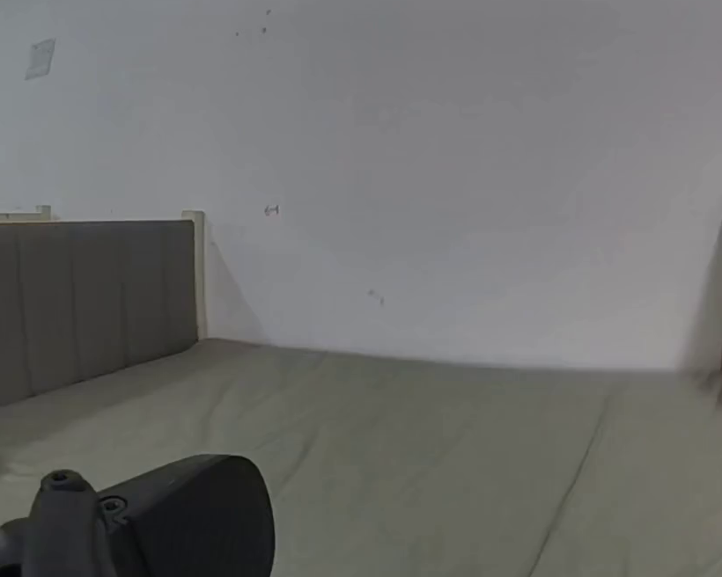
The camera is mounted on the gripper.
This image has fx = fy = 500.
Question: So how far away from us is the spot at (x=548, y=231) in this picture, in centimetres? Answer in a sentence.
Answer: From where the picture was taken, the spot at (x=548, y=231) is about 118.3 cm away.

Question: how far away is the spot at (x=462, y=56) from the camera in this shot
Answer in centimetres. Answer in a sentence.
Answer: The spot at (x=462, y=56) sits 121.0 cm from the camera.

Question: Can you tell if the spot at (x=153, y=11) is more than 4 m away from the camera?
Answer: no

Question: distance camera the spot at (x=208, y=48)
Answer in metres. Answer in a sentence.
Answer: Looking through the camera, the spot at (x=208, y=48) is about 1.517 m away.

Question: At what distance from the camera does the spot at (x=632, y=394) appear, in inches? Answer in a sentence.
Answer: Seen from the camera, the spot at (x=632, y=394) lies at a depth of 38.3 in.

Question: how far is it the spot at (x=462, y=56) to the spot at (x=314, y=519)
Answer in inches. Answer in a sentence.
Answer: Between the spot at (x=462, y=56) and the spot at (x=314, y=519), the distance is 44.3 in.

